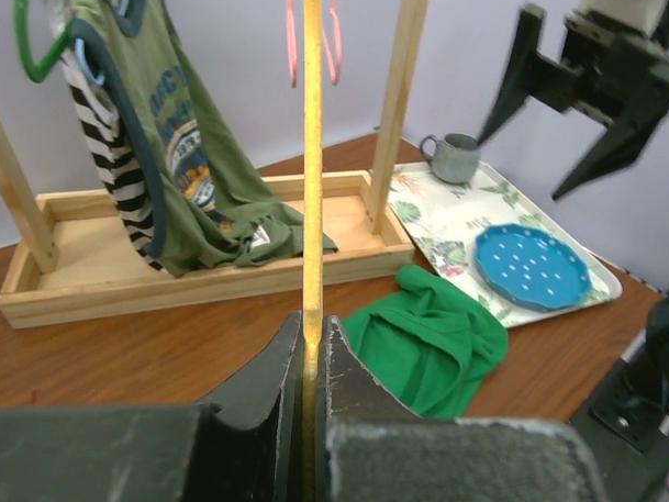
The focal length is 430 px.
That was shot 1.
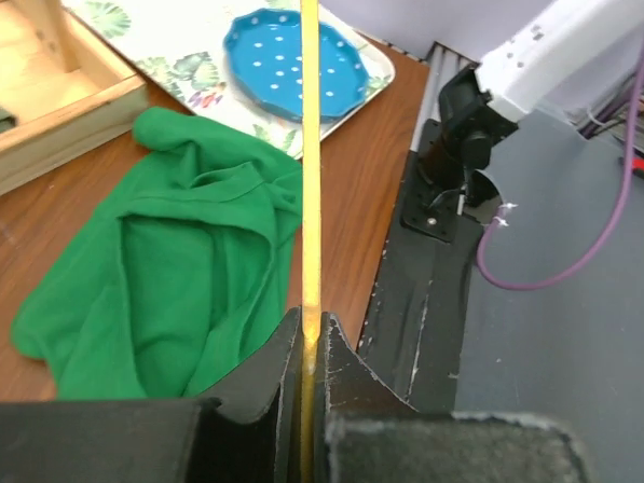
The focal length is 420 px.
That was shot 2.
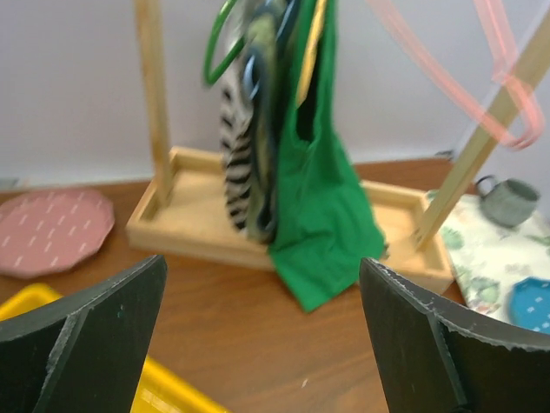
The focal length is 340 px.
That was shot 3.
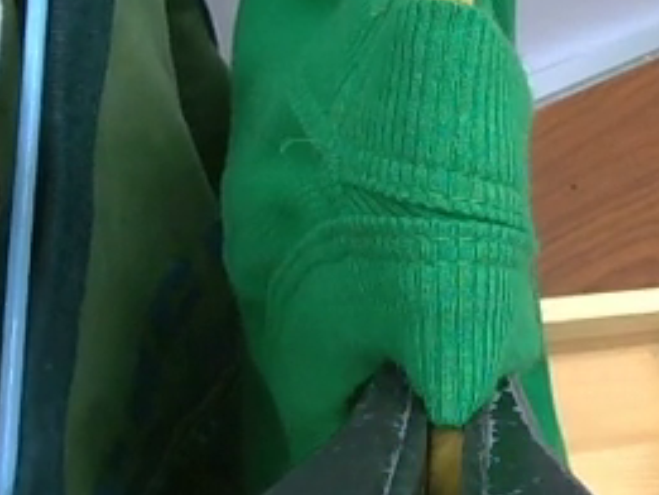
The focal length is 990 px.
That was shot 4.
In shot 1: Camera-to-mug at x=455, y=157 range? 867 millimetres
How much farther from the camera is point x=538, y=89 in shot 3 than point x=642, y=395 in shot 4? 206 millimetres
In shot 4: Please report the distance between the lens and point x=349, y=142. 129 millimetres
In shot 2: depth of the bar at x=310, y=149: 123 millimetres
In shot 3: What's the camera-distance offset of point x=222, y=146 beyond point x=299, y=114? 74 millimetres
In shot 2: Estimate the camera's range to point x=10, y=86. 446 millimetres
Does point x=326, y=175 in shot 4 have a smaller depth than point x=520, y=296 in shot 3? yep
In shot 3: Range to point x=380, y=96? 816 millimetres
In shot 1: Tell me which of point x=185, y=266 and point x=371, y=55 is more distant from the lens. point x=371, y=55
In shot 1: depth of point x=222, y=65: 772 millimetres
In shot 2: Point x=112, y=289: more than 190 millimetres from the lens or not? yep
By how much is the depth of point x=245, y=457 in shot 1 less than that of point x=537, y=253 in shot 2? 500 millimetres
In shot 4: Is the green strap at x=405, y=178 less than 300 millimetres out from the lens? yep
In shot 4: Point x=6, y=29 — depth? 175 millimetres
